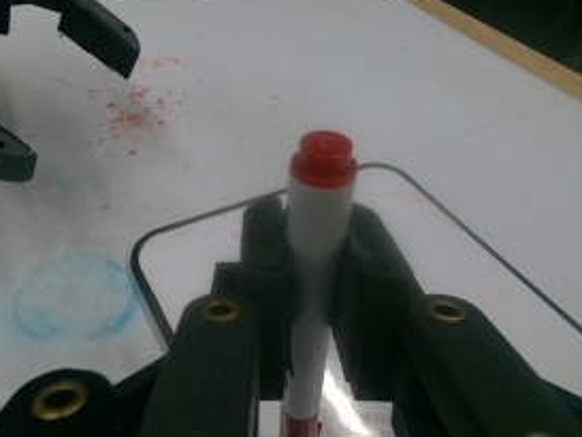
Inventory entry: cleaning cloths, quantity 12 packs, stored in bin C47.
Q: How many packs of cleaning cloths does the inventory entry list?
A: The entry lists 12 packs of cleaning cloths.
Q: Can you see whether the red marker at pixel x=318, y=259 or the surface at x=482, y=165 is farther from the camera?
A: the surface at x=482, y=165
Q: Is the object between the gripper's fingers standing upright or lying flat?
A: Standing upright
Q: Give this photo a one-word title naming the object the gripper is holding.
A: Marker
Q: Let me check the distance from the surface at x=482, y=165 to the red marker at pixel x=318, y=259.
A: 9.5 inches
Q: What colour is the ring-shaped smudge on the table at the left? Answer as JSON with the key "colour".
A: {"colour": "light blue"}
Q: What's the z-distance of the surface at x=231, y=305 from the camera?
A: 2.9 inches
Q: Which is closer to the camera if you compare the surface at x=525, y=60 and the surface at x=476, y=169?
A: the surface at x=476, y=169
